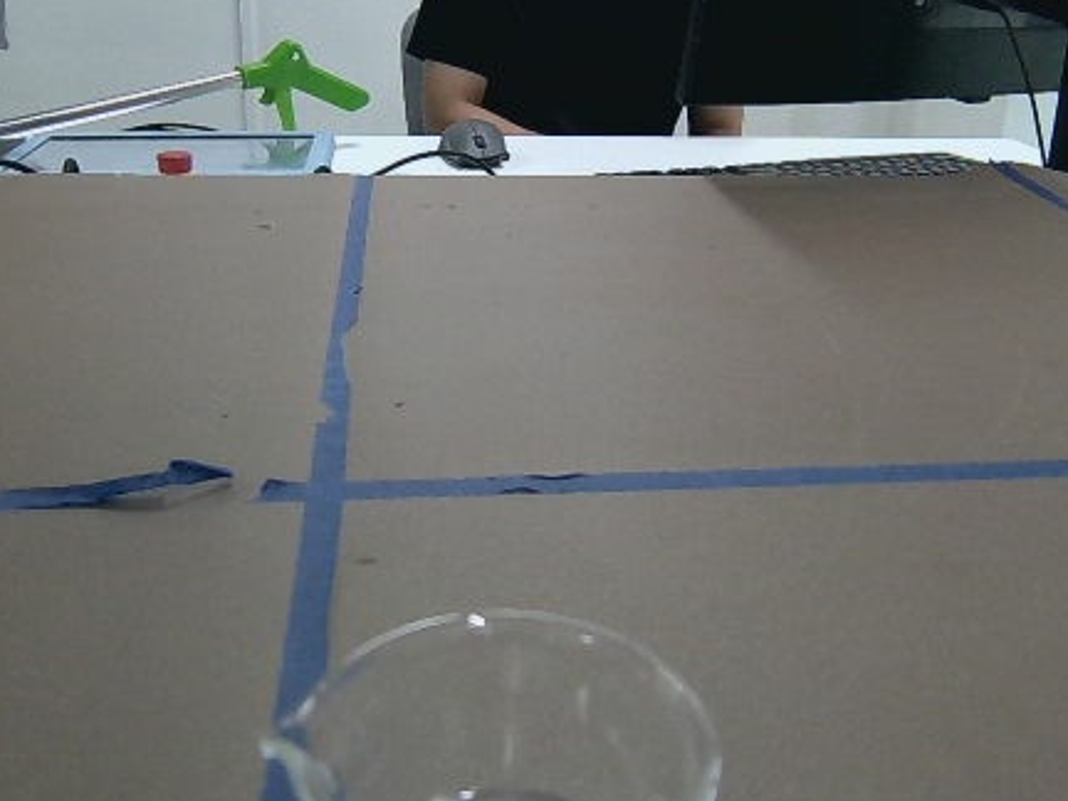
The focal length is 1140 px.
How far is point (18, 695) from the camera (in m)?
0.233
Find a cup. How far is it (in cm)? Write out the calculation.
Location: (505, 772)
Endpoints: (290, 781), (718, 781)
Span in pixels = 718 - 290 = 428 px
Actual span ≈ 8.0 cm
Distance = focal length · actual span / span in pixels = 1140 · 8.0 / 428 = 21.3 cm
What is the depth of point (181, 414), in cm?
36.5
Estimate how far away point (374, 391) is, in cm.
38.5
